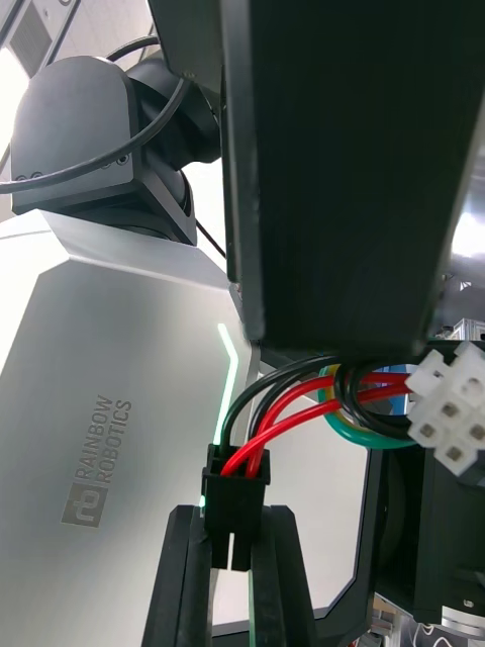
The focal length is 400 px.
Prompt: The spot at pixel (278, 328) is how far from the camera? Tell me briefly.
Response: The distance from the camera to the spot at pixel (278, 328) is 43mm.

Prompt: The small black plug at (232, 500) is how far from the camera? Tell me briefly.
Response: The distance from the camera to the small black plug at (232, 500) is 92mm.

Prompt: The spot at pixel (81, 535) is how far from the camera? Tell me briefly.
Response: The distance from the camera to the spot at pixel (81, 535) is 172mm.

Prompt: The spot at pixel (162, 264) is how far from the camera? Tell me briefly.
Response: The distance from the camera to the spot at pixel (162, 264) is 219mm.

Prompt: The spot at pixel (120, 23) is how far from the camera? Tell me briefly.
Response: The distance from the camera to the spot at pixel (120, 23) is 2937mm.

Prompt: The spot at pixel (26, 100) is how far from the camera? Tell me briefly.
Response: The distance from the camera to the spot at pixel (26, 100) is 282mm.

